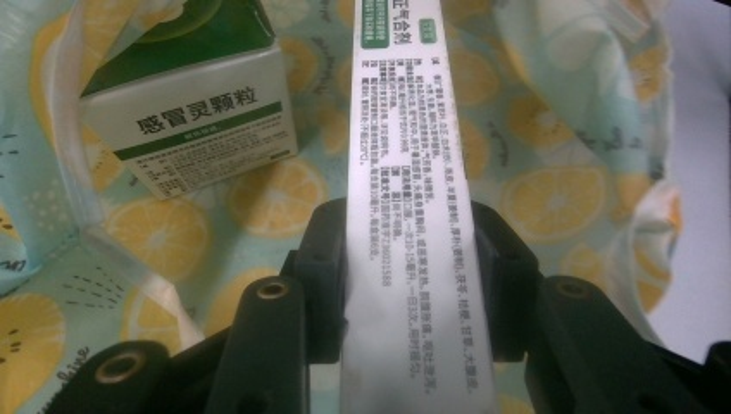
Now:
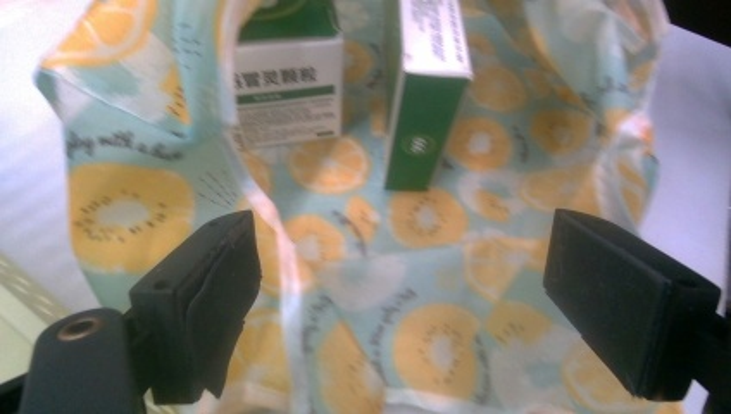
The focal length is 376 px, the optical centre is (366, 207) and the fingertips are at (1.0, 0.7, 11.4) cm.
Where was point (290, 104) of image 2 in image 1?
[231, 133]
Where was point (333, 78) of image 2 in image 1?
[277, 93]
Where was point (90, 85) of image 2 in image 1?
out of view
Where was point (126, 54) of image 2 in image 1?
out of view
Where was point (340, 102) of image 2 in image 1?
[290, 117]
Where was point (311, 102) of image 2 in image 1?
[256, 126]
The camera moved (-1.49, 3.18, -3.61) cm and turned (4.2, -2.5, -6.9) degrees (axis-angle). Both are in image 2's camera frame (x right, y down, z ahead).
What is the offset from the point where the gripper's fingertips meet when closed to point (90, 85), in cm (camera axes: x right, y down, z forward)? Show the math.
Match in image 1: out of view, so can't triangulate
Depth by eye: about 13.8 cm
Right of the camera: about -10.3 cm
Down from the camera: about -4.5 cm
Offset = (right, down, depth) - fingertips = (-10.3, -4.5, 13.8) - (1.0, 0.7, 11.4) = (-11.3, -5.2, 2.4) cm
Between the fingers? no
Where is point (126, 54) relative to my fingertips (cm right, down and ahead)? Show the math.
Match in image 1: out of view, so can't triangulate
Depth by eye: about 14.1 cm
Right of the camera = (x - centre x) * depth / focal length = (126 - 366) * 14.1 / 376 = -9.0 cm
Down from the camera = (y - centre y) * depth / focal length = (54 - 207) * 14.1 / 376 = -5.7 cm
Offset = (right, down, depth) - fingertips = (-9.0, -5.7, 14.1) - (1.0, 0.7, 11.4) = (-10.0, -6.4, 2.7) cm
Between the fingers? no
